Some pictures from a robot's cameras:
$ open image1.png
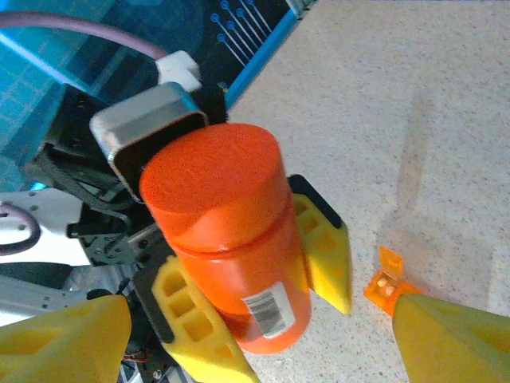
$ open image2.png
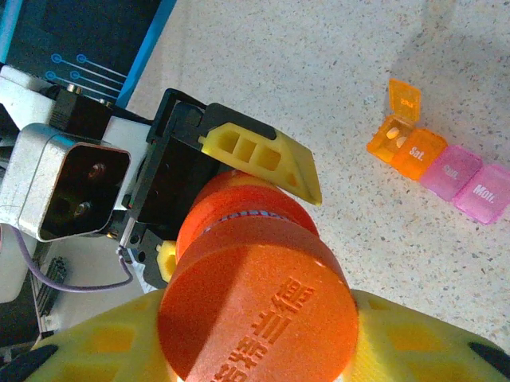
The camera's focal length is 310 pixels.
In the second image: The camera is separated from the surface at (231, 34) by 0.463m.
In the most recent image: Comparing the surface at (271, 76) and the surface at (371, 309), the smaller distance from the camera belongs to the surface at (371, 309).
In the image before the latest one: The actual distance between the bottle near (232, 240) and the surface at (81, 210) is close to 0.213m.
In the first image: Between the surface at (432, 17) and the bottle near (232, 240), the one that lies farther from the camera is the surface at (432, 17).
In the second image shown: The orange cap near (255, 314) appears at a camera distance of 0.072m.
